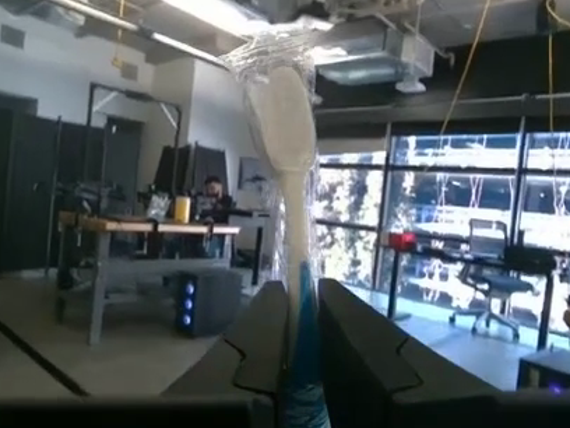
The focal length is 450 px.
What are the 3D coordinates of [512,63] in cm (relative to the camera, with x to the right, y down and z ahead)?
(204.4, -135.7, 416.2)

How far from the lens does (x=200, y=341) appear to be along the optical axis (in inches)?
127.01

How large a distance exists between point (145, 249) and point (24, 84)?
7.614ft

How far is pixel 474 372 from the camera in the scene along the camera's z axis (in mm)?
3098

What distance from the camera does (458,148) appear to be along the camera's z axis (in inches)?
174.50

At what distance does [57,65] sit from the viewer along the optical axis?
446.9cm

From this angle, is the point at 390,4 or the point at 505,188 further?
the point at 505,188

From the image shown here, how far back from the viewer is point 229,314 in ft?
11.391

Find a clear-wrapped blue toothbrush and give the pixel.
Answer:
[287,123]

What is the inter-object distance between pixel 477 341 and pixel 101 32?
472.0cm

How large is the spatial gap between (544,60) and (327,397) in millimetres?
4702

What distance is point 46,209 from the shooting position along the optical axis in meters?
4.420

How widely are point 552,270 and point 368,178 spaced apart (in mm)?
2007

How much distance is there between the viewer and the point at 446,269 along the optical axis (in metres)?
4.287

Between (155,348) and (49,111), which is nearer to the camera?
(155,348)

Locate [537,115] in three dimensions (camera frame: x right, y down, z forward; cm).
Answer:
(218.3, -85.6, 401.6)

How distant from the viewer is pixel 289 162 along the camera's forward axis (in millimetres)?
93

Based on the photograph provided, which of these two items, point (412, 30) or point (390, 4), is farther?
point (412, 30)
